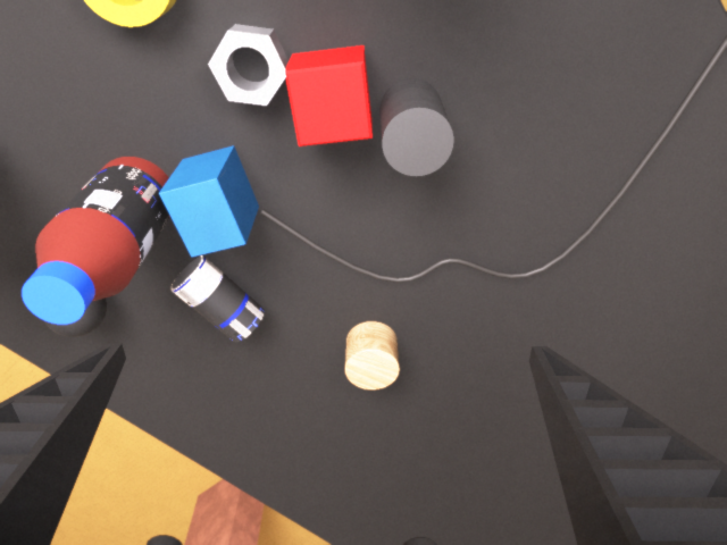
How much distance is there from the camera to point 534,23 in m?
0.327

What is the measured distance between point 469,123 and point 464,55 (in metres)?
0.042

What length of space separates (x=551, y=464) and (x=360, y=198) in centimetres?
33.3

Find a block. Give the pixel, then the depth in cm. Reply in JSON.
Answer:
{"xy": [210, 201], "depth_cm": 33.3}

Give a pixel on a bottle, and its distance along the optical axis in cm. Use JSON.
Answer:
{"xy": [97, 240], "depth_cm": 29.9}

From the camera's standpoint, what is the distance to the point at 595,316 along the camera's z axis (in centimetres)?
44.4

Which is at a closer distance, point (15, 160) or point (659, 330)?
point (15, 160)

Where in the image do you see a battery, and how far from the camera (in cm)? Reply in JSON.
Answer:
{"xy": [218, 299], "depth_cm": 39.9}

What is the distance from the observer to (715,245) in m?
0.409

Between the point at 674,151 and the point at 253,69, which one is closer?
the point at 253,69

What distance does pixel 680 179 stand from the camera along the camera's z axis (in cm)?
38.1

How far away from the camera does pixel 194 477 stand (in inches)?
68.31

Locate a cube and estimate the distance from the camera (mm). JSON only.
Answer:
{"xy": [329, 95], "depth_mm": 309}

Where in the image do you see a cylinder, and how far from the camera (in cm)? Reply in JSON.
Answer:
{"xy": [415, 127], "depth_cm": 30.2}

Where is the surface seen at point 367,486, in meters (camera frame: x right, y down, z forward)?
(0.004, 0.211, 0.561)

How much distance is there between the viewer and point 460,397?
494 mm

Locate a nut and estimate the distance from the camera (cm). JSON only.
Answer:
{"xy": [234, 78], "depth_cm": 33.3}

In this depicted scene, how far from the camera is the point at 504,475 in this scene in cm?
55.1

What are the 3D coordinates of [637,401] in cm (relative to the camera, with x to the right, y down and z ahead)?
(23.9, 11.2, 49.5)

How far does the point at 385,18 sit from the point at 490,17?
6.0 centimetres

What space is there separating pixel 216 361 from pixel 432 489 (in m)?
0.254

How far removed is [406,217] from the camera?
0.397m

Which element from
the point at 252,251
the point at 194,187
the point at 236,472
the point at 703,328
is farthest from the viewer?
the point at 236,472
